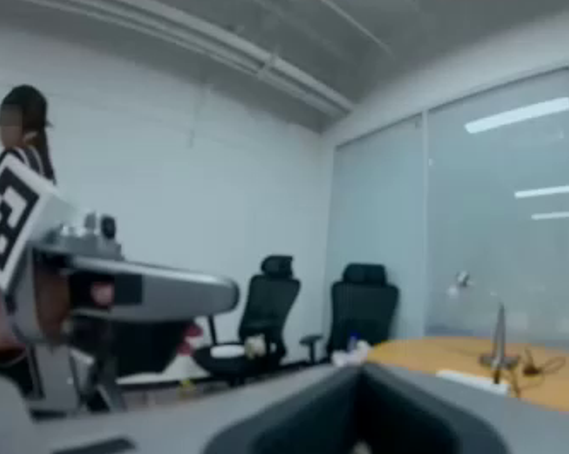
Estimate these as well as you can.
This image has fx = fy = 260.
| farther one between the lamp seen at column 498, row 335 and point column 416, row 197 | Point column 416, row 197. |
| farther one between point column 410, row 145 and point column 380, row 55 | Point column 380, row 55. |
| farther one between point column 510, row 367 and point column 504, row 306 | Point column 504, row 306. |
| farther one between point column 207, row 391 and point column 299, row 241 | Point column 299, row 241. |
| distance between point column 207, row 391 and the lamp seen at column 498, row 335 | 7 ft. |
